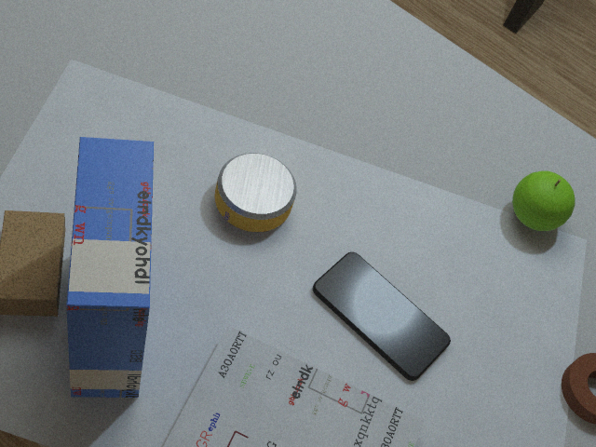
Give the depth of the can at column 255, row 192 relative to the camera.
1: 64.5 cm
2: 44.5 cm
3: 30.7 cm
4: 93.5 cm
4
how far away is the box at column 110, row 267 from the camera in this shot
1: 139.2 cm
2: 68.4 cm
2
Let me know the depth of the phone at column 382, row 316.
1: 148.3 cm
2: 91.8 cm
2
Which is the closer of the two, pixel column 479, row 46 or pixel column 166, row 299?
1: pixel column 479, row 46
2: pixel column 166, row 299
2
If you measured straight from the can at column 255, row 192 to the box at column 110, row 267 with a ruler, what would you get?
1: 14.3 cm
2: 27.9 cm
2
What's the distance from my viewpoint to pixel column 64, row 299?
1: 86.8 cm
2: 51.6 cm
1
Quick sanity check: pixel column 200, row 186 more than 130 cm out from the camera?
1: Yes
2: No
2
